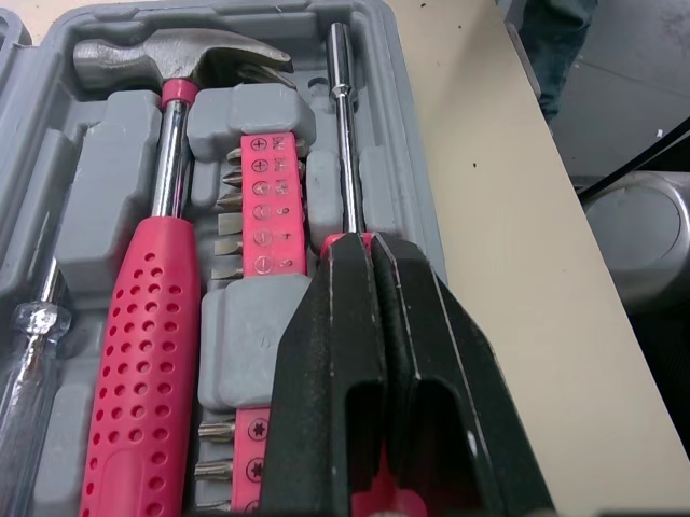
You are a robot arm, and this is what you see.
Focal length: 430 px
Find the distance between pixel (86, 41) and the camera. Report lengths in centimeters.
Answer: 14.0
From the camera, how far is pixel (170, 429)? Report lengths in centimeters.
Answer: 8.9
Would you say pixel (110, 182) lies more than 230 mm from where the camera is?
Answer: no
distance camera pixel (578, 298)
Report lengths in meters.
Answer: 0.118
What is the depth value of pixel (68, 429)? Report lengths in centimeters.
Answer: 9.3
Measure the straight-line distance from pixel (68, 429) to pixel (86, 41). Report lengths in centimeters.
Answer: 12.4
